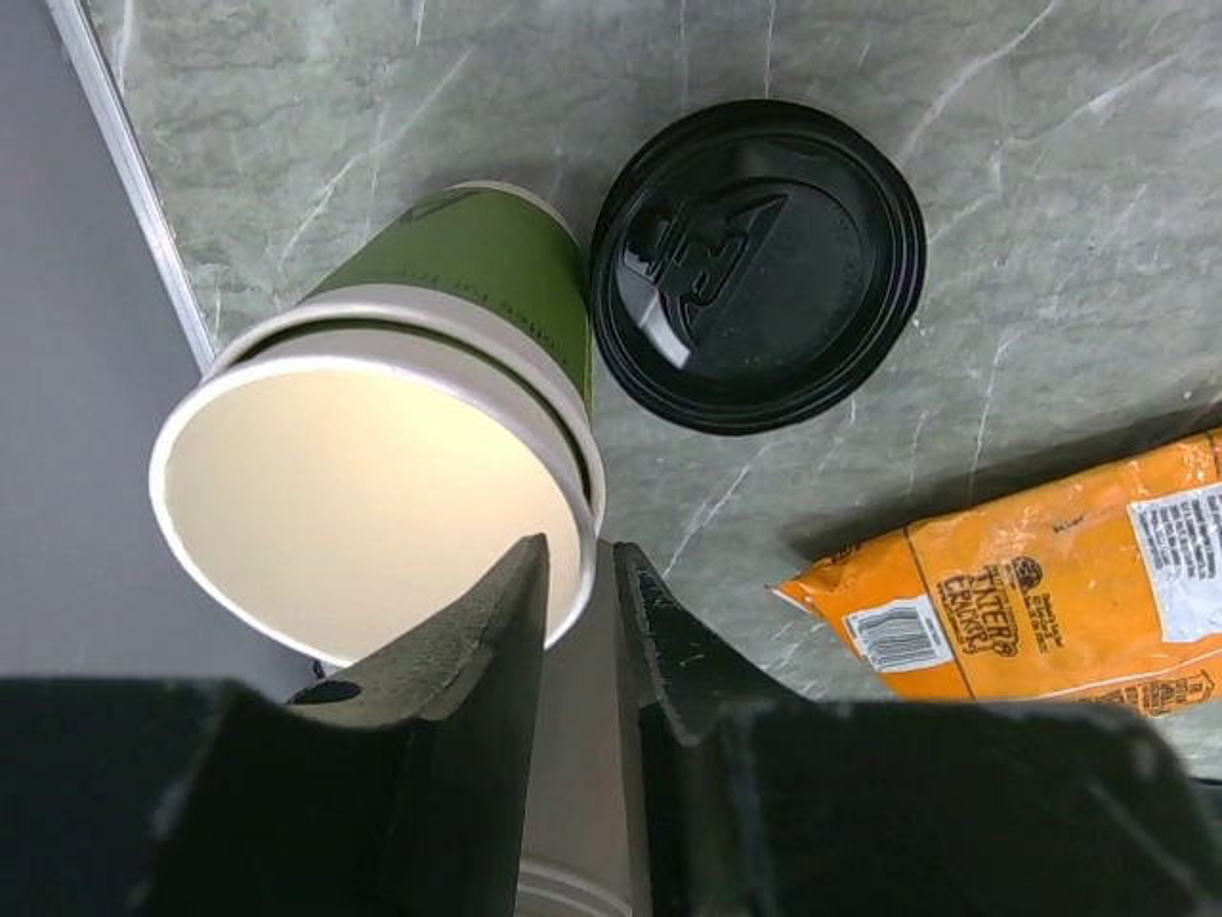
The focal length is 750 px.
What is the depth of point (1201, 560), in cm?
25.4
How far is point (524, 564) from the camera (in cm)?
12.4
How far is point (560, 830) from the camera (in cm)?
22.8
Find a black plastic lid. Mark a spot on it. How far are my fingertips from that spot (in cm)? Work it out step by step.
Where the fingertips would meet: at (578, 552), depth ~ 14.9 cm
Black plastic lid: at (757, 276), depth ~ 21.5 cm
Forward = object depth - fingertip depth = 21.5 - 14.9 = 6.6 cm
Right of the fingertips ~ 4.9 cm
Down from the fingertips ~ -7.1 cm
Total distance = sqrt(forward**2 + right**2 + down**2) = sqrt(6.6**2 + 4.9**2 + (-7.1)**2) = 10.9 cm
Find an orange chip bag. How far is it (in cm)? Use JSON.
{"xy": [1075, 587], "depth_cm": 26.7}
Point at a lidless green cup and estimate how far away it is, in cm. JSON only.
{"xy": [392, 428], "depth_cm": 15.1}
